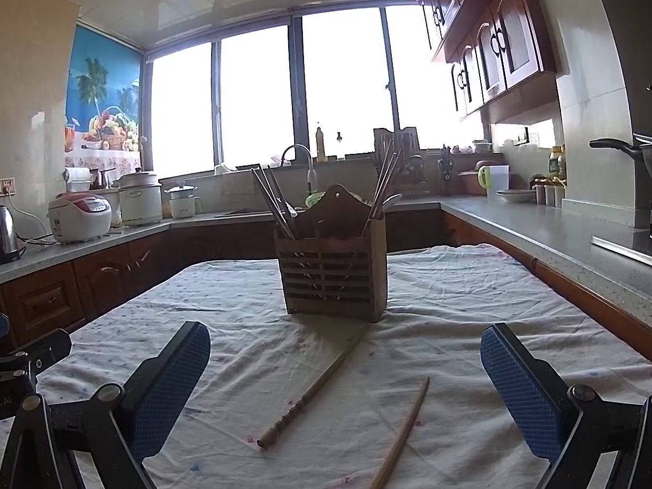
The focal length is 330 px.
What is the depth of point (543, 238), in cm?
56.6
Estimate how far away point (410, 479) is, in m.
0.16
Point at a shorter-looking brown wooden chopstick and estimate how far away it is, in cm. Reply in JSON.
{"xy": [270, 437], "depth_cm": 20.6}
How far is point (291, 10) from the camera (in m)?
2.06
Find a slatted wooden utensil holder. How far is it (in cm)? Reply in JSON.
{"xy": [331, 270], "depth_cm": 42.7}
